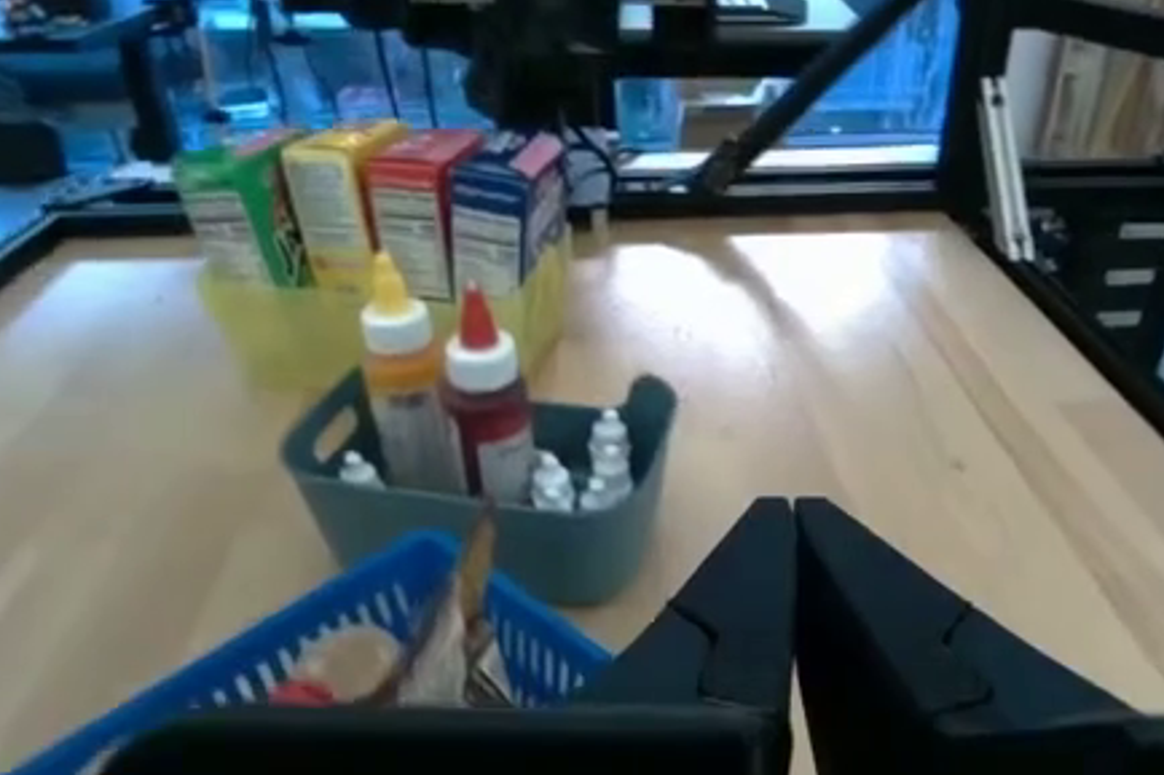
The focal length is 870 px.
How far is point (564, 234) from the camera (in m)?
0.52
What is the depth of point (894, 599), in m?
0.08
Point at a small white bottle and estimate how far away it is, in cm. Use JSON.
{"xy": [360, 473], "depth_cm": 36.4}
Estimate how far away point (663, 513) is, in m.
0.41
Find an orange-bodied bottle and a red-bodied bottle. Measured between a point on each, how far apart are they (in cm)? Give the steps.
Orange-bodied bottle: at (403, 352), depth ≈ 37.0 cm
Red-bodied bottle: at (486, 398), depth ≈ 34.7 cm
Difference across the image ≈ 4.6 cm
Depth difference = 37.0 - 34.7 = 2.3 cm
Straight-line distance = √(difference across the image² + depth difference²) = √(4.6² + 2.3²) = 5.1 cm
